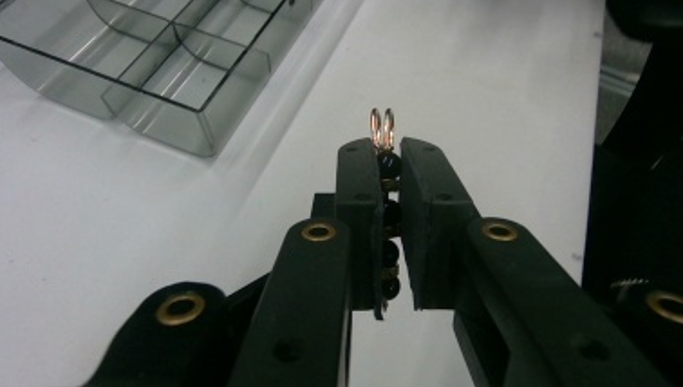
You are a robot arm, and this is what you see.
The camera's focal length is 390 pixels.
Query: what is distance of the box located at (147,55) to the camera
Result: About 222 millimeters.
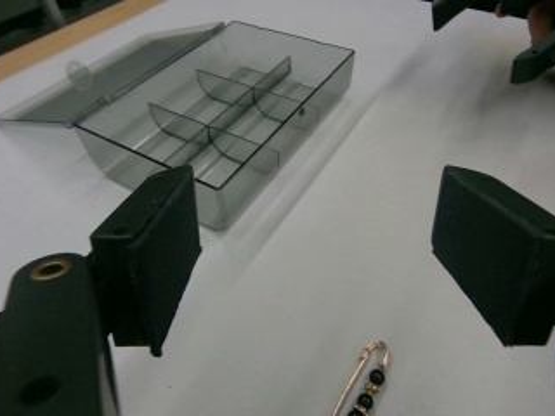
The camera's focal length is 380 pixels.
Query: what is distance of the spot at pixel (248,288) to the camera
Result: About 218 millimeters.
